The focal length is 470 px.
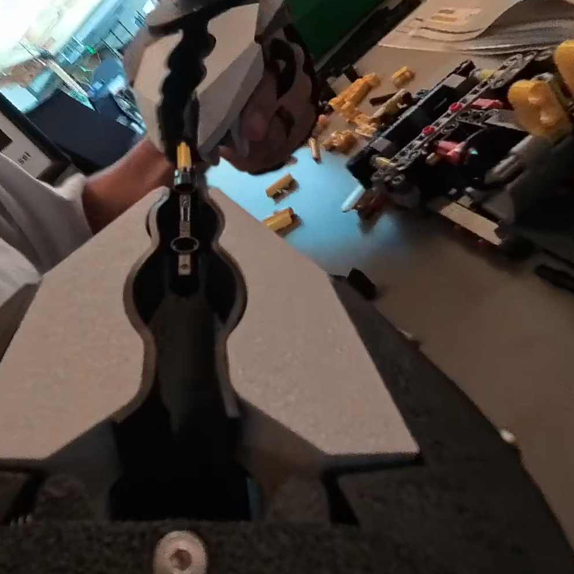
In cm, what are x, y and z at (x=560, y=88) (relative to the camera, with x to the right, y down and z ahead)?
(8.3, -6.4, 16.2)

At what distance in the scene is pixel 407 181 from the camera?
0.24 m

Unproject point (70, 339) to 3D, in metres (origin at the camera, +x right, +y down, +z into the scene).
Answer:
(-0.038, 0.009, 0.077)

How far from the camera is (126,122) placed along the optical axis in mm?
4295

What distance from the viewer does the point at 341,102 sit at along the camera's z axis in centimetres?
41.0

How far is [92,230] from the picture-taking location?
0.42m

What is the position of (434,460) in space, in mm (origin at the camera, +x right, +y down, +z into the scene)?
(19, 23, 72)

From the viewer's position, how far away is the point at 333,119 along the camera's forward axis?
415 millimetres

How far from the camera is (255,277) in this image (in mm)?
98

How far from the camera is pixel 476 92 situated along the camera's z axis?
0.24 metres

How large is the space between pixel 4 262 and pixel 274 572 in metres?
0.32

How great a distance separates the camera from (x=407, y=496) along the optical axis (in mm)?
67

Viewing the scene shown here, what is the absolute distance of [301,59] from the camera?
0.26 meters
